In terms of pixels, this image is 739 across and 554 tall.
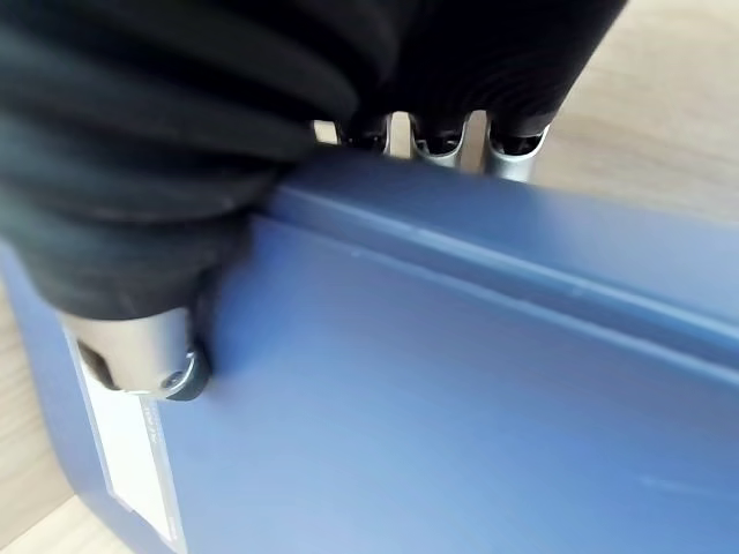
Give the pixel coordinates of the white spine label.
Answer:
[133, 456]

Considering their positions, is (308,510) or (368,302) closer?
(368,302)

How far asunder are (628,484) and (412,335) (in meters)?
0.04

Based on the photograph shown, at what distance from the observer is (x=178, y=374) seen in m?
0.10

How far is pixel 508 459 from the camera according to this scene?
6.8 cm

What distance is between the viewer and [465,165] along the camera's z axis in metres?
0.12

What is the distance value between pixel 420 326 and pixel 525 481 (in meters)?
0.04

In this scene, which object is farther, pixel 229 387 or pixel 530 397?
pixel 229 387

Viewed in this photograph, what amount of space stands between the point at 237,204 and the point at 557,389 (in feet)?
0.21

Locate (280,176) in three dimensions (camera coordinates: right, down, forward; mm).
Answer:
(-14, -24, 72)

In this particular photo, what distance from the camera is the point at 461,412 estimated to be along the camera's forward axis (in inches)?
2.73

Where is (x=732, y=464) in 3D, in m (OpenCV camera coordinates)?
(0.054, 0.024, 0.051)

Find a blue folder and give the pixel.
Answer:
[462, 394]

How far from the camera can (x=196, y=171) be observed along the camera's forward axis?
62mm

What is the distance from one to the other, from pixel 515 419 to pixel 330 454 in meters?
0.05

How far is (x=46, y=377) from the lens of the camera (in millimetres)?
158

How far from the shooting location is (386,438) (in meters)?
0.08

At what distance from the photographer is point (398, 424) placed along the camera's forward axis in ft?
0.25

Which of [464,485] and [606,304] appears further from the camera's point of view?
[464,485]
